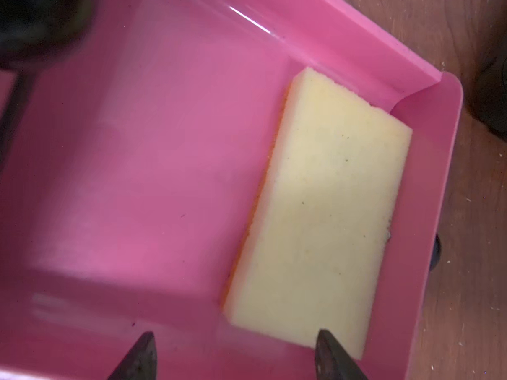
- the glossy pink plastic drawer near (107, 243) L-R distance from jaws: Left 0.055 metres
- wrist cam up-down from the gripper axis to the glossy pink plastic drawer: Up 0.016 metres
